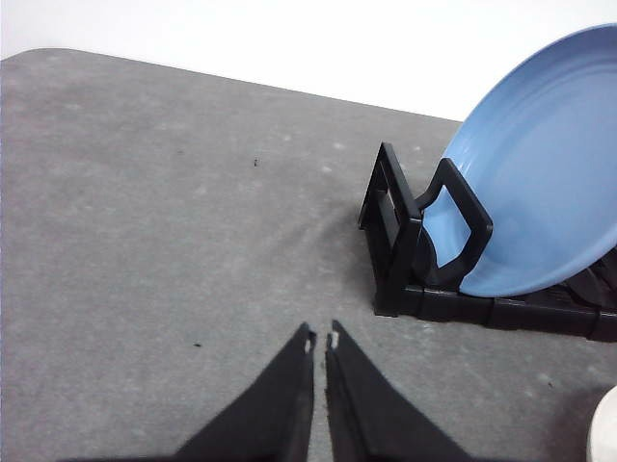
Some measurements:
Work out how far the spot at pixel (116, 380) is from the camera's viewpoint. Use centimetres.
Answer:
22.6
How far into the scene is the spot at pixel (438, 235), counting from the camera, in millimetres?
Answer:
367
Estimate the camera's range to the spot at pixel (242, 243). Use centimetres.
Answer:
34.4
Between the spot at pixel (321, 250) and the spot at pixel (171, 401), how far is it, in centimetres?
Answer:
17.0
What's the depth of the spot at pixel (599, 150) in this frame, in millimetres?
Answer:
280
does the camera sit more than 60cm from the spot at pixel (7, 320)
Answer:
no
